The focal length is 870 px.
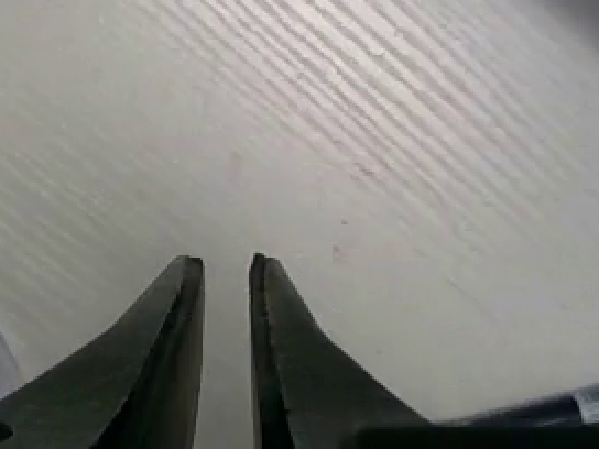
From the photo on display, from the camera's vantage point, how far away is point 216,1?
215 millimetres

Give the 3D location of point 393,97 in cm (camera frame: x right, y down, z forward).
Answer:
(2.4, -3.2, 21.9)

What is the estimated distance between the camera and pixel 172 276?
0.133 m

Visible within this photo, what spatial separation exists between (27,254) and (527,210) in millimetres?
128

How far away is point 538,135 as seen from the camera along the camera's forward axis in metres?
0.222

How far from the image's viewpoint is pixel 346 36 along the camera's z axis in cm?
21.8

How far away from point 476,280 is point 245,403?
0.067m

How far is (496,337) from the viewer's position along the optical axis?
0.225m

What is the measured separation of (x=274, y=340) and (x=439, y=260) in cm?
12.4

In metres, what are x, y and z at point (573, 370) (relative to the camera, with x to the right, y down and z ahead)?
(0.070, 0.038, 0.227)

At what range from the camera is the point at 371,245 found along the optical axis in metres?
0.222

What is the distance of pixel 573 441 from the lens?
34 millimetres

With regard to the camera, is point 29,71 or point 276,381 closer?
point 276,381

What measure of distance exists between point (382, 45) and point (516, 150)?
0.044 m

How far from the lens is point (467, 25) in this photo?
0.219 meters

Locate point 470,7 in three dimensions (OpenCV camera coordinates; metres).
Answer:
(0.043, -0.055, 0.219)

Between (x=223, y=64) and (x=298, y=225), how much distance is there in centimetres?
4.5

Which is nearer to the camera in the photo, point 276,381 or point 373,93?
point 276,381

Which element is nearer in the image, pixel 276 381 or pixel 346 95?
pixel 276 381

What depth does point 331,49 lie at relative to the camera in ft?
0.714

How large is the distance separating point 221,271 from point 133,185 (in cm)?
3.1
